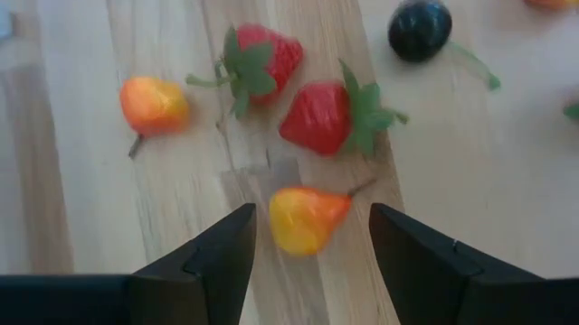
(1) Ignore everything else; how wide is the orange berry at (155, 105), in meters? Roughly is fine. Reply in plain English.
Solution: Width-wise, the orange berry at (155, 105) comes in at 0.03 m.
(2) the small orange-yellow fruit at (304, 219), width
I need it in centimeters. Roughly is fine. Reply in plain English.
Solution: The estimated width of the small orange-yellow fruit at (304, 219) is 3 cm.
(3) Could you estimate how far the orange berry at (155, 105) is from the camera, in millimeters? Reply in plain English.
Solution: From the viewpoint of this photo, the orange berry at (155, 105) is 126 mm away.
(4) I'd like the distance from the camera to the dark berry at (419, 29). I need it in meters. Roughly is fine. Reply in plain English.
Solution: The estimated depth of the dark berry at (419, 29) from the camera is 0.11 m.
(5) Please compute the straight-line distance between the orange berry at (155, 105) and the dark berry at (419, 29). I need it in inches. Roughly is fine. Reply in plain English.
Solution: The distance separating the orange berry at (155, 105) and the dark berry at (419, 29) is roughly 4 in.
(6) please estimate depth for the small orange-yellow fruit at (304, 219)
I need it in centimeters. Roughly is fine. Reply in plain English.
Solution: The range from the camera to the small orange-yellow fruit at (304, 219) is 11 cm.
